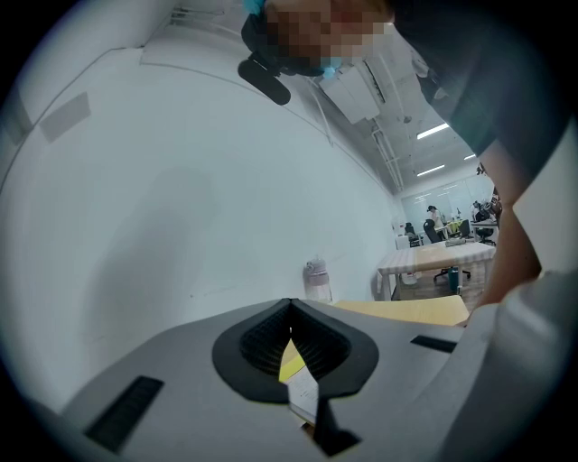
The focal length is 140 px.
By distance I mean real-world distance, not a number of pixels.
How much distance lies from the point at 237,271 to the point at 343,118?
3.048 meters

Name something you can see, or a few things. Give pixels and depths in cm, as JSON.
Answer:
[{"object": "table", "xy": [406, 309], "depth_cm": 42.8}]

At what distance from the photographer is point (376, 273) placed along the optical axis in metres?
1.268

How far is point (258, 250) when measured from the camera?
1.597ft

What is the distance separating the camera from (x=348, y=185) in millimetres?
1258

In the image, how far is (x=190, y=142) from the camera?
0.386 m

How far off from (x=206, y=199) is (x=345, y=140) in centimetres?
221.0

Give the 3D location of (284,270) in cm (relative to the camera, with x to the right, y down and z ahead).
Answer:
(-2.0, 15.9, 54.0)

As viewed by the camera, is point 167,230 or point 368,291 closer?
point 167,230

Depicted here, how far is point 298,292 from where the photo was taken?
21.78 inches

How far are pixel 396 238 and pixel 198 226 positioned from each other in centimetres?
355.1

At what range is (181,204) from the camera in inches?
13.64

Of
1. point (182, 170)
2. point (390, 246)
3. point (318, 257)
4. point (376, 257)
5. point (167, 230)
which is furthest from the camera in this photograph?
point (390, 246)

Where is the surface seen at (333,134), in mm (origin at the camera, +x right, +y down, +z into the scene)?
(549, -1215, 1457)

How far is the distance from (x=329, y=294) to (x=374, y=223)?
1446 mm

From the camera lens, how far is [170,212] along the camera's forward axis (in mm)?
320

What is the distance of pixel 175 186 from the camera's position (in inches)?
13.39

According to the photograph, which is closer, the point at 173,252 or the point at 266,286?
the point at 173,252
